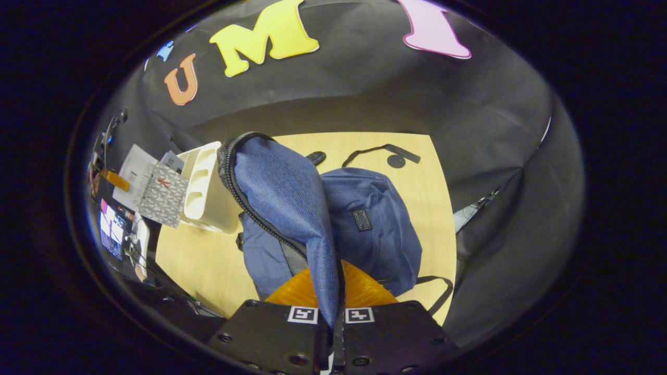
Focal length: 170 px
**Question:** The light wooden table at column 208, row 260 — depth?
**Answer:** 42.8 centimeters from the camera.

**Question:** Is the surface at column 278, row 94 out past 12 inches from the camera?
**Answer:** yes

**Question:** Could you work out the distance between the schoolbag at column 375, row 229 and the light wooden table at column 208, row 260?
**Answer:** Close to 52.5 centimeters.

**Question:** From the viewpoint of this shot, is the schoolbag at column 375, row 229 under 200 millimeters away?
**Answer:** no

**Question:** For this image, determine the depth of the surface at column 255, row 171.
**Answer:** 11.0 centimeters or so.

